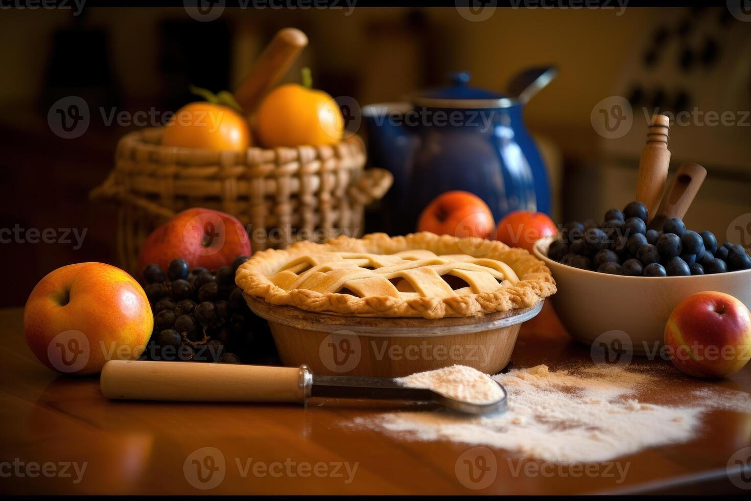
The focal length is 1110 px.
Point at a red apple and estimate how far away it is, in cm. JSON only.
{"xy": [86, 318], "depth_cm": 74.9}
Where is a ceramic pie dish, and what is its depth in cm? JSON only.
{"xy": [395, 302], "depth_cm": 71.9}
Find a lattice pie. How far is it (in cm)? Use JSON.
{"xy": [397, 275], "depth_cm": 77.8}
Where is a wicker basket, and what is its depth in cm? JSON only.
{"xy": [242, 189], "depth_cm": 99.9}
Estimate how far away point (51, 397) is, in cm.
74.0
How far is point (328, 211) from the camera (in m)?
1.053
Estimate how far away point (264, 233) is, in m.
1.019
